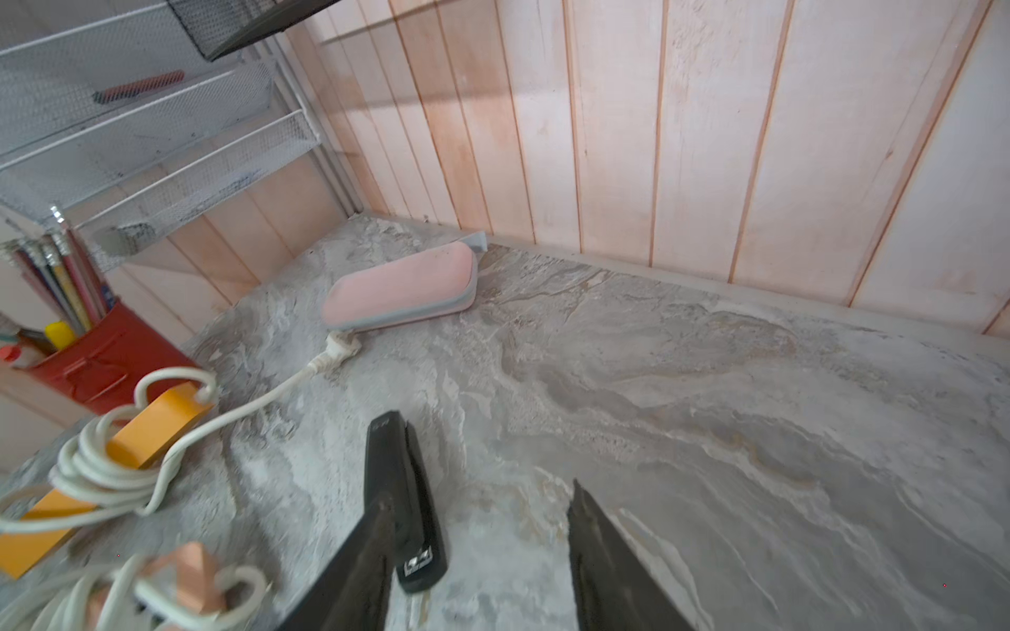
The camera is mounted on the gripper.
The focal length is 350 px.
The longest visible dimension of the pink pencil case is seventeen centimetres.
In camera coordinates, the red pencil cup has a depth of thirty-four centimetres.
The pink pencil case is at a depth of thirty-six centimetres.
